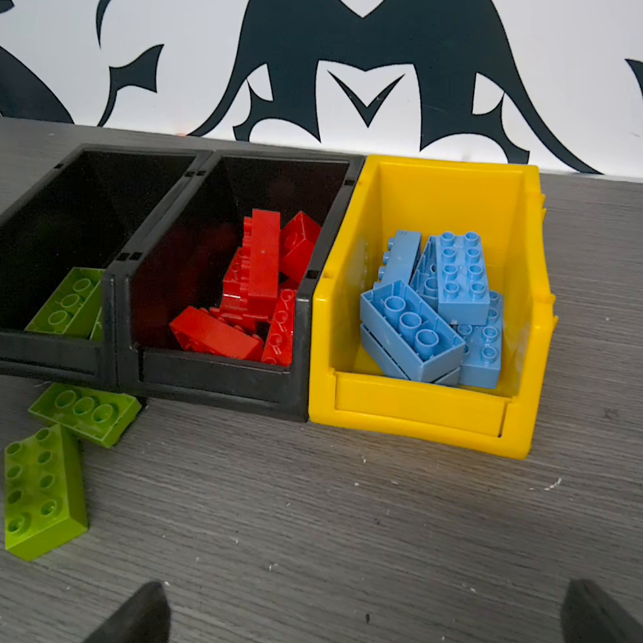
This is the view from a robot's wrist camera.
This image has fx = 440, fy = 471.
If I'm setting the blue brick at pixel x=404, y=324 down, will it need less room than the black bin at pixel x=167, y=281? Return JSON. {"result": "yes"}
With sorted(objs, key=lambda o: -o.x), would the black bin at pixel x=167, y=281 appear after or before a detection at the image's centre column? Return JSON. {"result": "after"}
In a 1x2 grid whose cells are indexed by decreasing x, which cell contains the yellow container at pixel x=421, y=195, column 0 or column 1? Return JSON. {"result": "column 0"}
To shove the red lego at pixel x=202, y=333 toward the middle of the image, which side of it do you press on, left or right? Return JSON. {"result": "left"}
From a fixed spot the same distance from both, which of the black bin at pixel x=167, y=281 or the blue brick at pixel x=404, y=324 would need more zoom to fill the frame? Return JSON. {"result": "the blue brick"}
As a shutter curtain closes across the frame starting from the left, which is hidden last, the red lego at pixel x=202, y=333 or the blue brick at pixel x=404, y=324? Return JSON. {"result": "the blue brick"}
